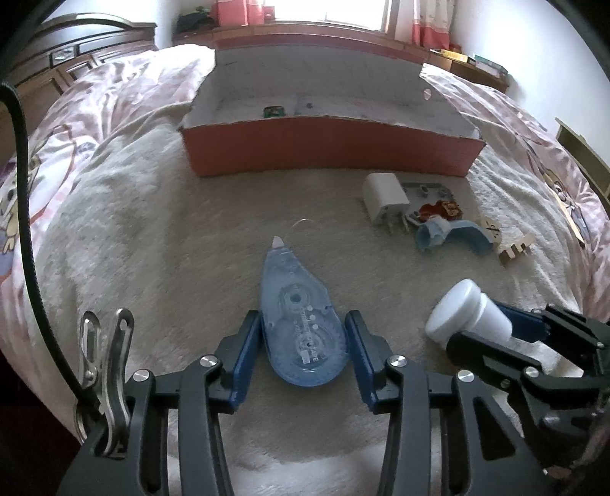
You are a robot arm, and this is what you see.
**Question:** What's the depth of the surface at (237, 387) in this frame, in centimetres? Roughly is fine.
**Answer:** About 7 centimetres.

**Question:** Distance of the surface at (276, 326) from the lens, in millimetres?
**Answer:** About 111 millimetres.

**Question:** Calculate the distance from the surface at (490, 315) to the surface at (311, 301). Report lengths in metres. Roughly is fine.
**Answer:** About 0.10 metres.

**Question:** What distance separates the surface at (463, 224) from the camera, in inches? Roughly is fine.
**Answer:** About 6 inches.

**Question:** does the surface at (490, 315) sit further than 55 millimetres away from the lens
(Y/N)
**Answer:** Y.

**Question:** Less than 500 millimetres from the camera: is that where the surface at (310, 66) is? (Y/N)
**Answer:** Y.

